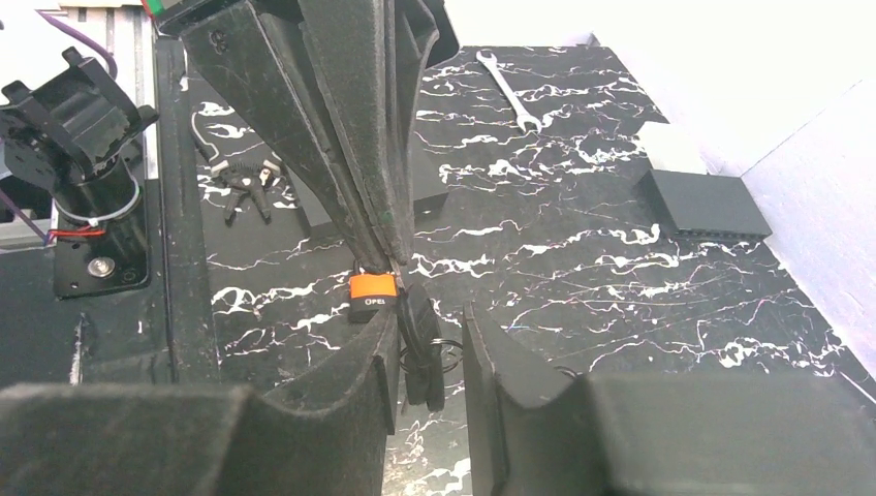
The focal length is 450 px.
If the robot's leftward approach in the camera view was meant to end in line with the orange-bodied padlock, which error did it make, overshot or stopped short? stopped short
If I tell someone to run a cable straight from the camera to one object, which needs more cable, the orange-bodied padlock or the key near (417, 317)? the orange-bodied padlock
